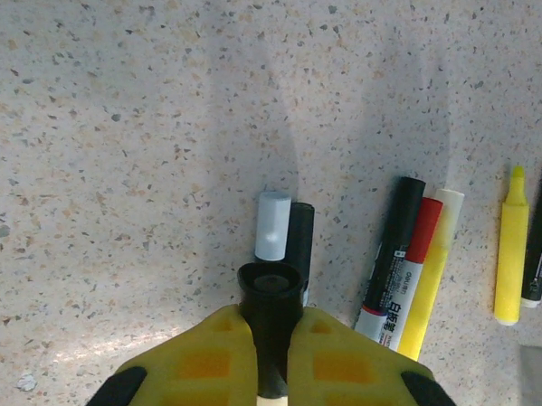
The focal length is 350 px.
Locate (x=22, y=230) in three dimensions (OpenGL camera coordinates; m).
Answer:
(-0.100, -0.011, -0.139)

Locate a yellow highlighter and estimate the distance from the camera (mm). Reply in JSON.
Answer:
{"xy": [511, 248], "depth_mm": 248}

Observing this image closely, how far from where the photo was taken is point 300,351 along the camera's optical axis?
2.73 inches

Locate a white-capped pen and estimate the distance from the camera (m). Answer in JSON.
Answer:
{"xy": [272, 225], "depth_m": 0.166}

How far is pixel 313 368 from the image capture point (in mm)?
65

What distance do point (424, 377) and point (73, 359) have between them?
0.523 feet

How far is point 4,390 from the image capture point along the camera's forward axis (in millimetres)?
151

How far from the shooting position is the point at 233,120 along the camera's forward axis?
0.160 meters

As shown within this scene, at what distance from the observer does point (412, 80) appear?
0.192 m

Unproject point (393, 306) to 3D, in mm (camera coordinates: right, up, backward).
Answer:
(73, -62, -211)

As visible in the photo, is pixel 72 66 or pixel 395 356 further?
pixel 72 66

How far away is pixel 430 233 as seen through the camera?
0.680ft

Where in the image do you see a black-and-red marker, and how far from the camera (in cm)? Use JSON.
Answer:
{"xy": [392, 261], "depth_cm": 20.3}

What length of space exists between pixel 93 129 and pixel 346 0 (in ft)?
0.422

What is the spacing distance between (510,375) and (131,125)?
1.204 feet

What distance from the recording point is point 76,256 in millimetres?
149

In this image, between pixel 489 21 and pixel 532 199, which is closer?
pixel 489 21

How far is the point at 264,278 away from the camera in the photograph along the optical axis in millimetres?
85

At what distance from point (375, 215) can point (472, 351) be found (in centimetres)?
16.6

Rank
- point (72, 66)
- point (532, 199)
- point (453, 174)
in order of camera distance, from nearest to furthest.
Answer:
point (72, 66)
point (453, 174)
point (532, 199)
